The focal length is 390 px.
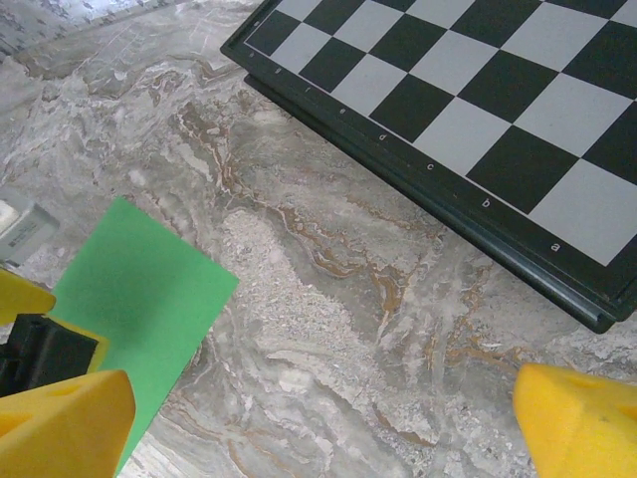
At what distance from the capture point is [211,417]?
0.271 m

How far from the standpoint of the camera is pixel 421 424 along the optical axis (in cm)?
21.9

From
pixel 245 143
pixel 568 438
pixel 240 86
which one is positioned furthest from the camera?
pixel 240 86

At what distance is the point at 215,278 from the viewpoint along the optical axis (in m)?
0.313

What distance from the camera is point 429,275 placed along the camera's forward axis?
0.810ft

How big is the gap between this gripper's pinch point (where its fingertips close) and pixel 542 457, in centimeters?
5.0

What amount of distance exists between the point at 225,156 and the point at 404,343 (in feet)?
0.759

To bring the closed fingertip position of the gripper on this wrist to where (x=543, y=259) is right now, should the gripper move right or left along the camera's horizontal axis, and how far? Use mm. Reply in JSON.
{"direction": "right", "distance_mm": 108}

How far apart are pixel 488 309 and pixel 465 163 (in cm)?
8.6

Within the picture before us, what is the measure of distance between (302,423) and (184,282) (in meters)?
0.152

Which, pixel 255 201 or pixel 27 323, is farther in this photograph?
pixel 255 201

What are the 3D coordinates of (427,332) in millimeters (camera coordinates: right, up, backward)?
(65, -56, -235)

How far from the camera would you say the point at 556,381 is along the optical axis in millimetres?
79

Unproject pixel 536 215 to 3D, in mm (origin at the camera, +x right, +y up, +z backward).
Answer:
(110, 12, -196)

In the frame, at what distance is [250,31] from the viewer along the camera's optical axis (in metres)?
0.345

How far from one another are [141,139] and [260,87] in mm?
151

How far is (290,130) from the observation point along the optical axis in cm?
33.9

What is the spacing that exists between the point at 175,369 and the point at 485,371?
22.0 centimetres

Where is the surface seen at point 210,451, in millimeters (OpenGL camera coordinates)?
(-74, -144, -263)

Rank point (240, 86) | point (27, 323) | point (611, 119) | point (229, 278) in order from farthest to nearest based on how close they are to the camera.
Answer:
point (240, 86) > point (229, 278) > point (27, 323) > point (611, 119)

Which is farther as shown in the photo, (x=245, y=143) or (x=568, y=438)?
(x=245, y=143)

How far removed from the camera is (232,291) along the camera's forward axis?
30.3 cm

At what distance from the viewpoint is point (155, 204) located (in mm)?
374

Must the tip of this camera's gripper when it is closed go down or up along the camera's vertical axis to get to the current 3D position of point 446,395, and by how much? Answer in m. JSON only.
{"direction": "down", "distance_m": 0.053}

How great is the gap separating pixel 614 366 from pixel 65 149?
22.55 inches

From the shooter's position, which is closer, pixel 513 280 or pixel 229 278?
pixel 513 280

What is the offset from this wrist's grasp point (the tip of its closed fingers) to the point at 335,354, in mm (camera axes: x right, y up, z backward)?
(9, -39, -160)
